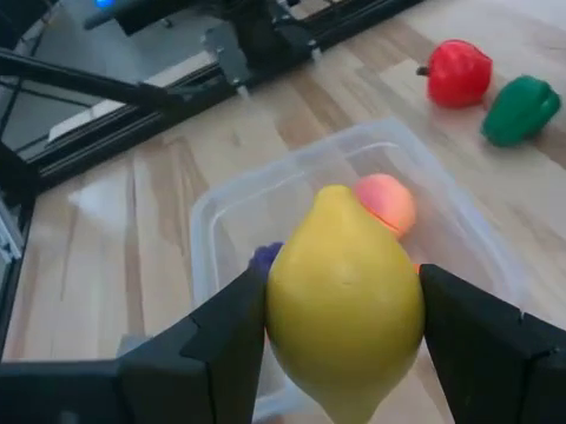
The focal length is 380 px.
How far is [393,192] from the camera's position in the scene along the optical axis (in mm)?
266

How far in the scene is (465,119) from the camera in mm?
342

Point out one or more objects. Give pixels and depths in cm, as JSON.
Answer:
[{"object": "yellow lemon", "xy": [344, 299], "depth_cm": 8.6}]

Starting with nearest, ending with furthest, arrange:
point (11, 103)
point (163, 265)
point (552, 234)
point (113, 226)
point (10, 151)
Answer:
point (552, 234) → point (163, 265) → point (113, 226) → point (10, 151) → point (11, 103)

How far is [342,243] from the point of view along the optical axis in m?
0.093

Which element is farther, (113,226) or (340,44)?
(340,44)

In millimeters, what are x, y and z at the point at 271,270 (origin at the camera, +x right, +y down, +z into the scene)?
(-3, 15, 101)

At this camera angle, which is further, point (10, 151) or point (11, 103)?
point (11, 103)

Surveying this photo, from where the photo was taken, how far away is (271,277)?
9.9cm

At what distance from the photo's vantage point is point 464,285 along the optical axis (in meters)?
0.086

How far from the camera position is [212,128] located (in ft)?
1.574

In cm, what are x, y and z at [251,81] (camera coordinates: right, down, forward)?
(-3.9, -16.5, 48.8)

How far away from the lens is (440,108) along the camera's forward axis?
362 millimetres

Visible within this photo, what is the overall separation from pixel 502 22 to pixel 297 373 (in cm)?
47.8

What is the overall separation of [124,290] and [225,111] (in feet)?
0.834

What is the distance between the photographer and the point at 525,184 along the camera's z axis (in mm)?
279

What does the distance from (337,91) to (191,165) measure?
189mm

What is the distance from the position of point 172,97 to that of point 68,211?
18.7 cm
